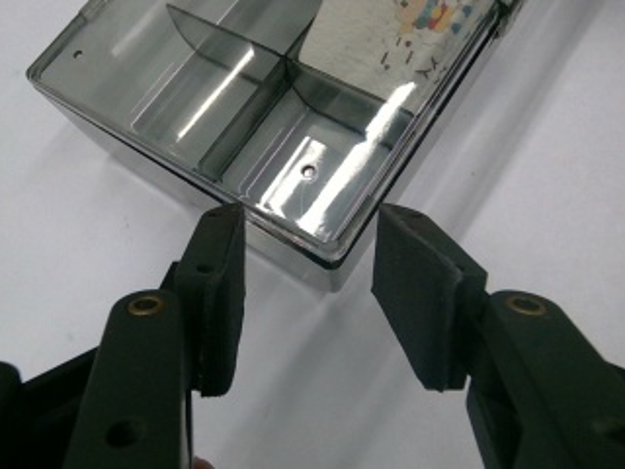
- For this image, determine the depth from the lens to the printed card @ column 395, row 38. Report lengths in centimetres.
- Estimated at 15.1 cm.
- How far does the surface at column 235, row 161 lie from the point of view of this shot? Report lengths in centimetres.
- 16.8 cm, roughly.
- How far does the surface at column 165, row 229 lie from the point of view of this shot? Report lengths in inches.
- 6.4 in, roughly.
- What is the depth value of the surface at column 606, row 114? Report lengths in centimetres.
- Maybe 16.5 cm.
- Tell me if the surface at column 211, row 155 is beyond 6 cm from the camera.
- yes
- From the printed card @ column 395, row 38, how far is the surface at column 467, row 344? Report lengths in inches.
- About 4.5 in.
